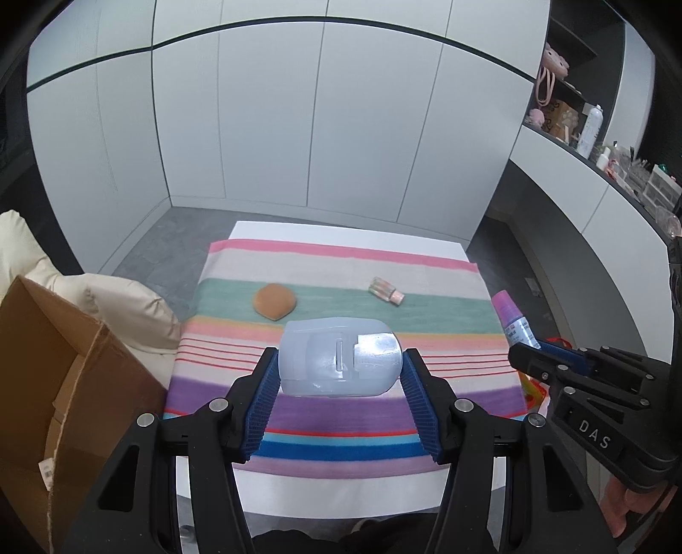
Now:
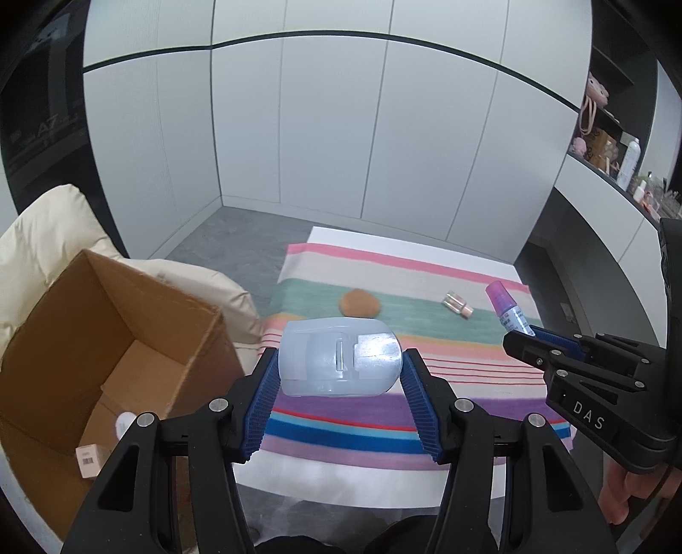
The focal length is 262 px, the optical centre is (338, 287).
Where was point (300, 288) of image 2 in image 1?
[216, 288]
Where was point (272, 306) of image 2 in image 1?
[190, 309]
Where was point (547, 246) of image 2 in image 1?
[507, 221]
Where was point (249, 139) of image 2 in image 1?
[191, 137]
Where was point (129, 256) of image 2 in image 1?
[82, 269]
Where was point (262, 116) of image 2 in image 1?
[202, 113]
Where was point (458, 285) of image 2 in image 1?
[391, 269]
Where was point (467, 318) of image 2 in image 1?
[398, 305]
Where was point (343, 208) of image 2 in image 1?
[288, 198]
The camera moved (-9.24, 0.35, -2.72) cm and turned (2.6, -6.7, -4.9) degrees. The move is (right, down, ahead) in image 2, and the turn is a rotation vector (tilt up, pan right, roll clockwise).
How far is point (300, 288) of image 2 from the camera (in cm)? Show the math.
Same point in image 1: (216, 288)
Lens distortion: too large to triangulate
Depth ~ 46.7 cm
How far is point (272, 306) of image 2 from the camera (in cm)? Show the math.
Same point in image 1: (190, 309)
Lens distortion: too large to triangulate
Depth ~ 45.0 cm
